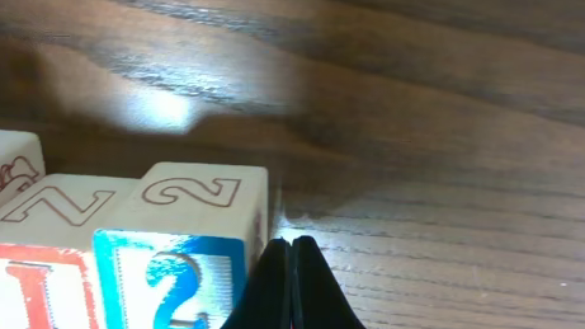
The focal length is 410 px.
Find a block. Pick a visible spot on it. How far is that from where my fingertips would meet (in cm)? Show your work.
Where the fingertips would meet: pixel (284, 269), depth ≈ 9.5 cm
Block: pixel (180, 239), depth ≈ 7.6 cm
Ahead = object depth − fingertip depth = 7.6 − 9.5 = -1.9 cm
Right of the fingertips ≈ -1.9 cm
Down from the fingertips ≈ -1.2 cm
Straight-line distance = √(ahead² + right² + down²) = √((-1.9)² + (-1.9)² + (-1.2)²) = 2.9 cm
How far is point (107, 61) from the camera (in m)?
0.10
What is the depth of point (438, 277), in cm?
10.9
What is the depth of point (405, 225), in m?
0.10
